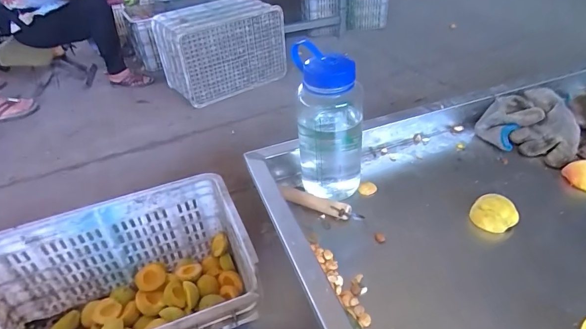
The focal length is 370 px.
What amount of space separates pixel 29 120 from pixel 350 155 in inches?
65.84

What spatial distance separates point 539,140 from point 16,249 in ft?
3.31

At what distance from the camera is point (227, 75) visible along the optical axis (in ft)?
5.46

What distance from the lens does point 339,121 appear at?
0.54 meters

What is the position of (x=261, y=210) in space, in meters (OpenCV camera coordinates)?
(-0.095, 0.139, 1.109)

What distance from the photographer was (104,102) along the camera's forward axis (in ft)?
5.69

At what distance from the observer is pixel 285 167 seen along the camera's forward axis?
621mm

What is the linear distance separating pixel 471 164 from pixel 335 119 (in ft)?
0.82

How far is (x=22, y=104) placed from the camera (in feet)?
5.51

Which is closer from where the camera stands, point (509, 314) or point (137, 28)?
point (509, 314)

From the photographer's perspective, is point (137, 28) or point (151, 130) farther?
point (137, 28)

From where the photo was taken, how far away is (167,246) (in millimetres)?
905

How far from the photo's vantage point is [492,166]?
60.3 centimetres

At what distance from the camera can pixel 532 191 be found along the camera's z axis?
1.814 ft

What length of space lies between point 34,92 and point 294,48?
6.340ft

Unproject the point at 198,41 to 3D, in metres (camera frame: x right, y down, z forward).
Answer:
(-0.381, -0.497, 1.499)

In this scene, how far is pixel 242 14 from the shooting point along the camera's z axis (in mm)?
1563

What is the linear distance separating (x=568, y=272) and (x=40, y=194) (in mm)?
1500

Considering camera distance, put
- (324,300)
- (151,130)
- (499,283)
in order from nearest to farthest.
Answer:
1. (324,300)
2. (499,283)
3. (151,130)

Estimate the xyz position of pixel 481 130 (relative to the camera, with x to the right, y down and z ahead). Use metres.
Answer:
(0.338, -0.061, 0.663)

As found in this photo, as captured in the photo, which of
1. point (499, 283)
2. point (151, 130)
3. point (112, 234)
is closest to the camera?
point (499, 283)

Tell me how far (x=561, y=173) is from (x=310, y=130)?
1.315 ft

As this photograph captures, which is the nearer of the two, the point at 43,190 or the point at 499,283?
the point at 499,283
